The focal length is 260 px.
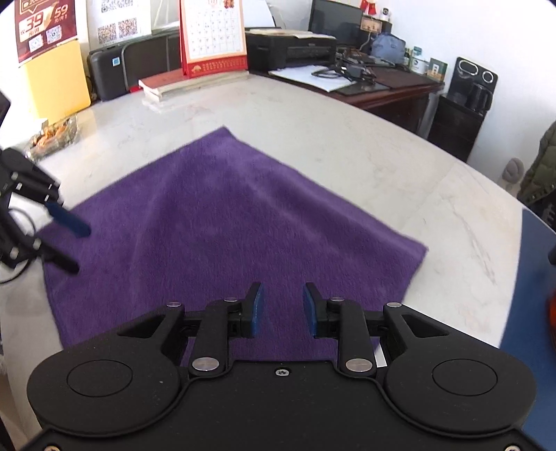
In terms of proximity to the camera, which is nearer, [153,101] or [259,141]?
[259,141]

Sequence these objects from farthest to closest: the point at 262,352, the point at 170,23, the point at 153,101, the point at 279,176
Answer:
the point at 170,23, the point at 153,101, the point at 279,176, the point at 262,352

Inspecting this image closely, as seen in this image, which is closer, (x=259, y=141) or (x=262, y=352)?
(x=262, y=352)

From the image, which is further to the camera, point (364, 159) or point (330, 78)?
point (330, 78)

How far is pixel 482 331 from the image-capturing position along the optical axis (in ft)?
0.560

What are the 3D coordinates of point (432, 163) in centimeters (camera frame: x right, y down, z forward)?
(24.5, -10.5, 36.6)

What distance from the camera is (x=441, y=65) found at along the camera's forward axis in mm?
1171

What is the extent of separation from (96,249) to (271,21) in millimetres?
1229

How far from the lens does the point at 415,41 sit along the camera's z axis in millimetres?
1315

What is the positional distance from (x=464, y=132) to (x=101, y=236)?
170.9 centimetres

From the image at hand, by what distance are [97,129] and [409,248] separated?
59.9 cm

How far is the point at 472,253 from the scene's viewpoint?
0.774 ft

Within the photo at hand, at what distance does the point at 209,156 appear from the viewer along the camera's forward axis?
324 millimetres

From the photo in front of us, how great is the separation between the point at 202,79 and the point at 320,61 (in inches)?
23.04

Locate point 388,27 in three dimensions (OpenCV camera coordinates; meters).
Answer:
(0.786, -1.480, 1.375)

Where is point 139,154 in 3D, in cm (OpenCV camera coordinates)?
(-21.5, -11.0, 34.1)

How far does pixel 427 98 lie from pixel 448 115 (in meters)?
0.261

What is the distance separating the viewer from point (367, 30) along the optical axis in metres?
1.370

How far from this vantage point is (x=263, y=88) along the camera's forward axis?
575 millimetres

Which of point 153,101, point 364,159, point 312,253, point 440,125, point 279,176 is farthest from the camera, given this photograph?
point 440,125

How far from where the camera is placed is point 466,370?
0.045m

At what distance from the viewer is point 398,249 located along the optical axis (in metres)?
0.227

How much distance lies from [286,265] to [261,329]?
59 mm
